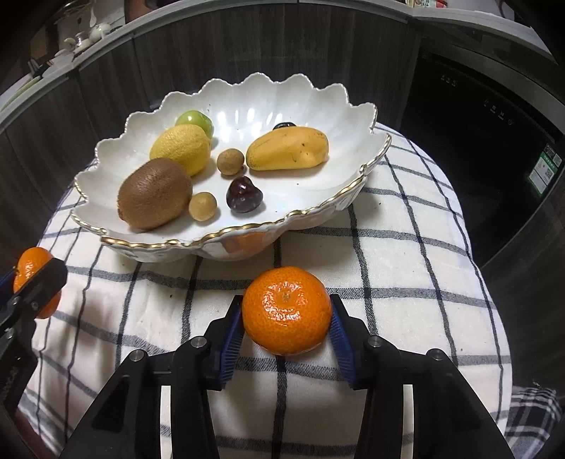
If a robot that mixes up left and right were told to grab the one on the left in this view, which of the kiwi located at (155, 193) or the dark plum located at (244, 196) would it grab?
the dark plum
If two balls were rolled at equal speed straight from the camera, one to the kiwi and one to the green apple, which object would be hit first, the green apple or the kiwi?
the kiwi
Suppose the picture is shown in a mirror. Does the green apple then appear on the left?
no
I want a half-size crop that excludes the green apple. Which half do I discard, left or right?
left
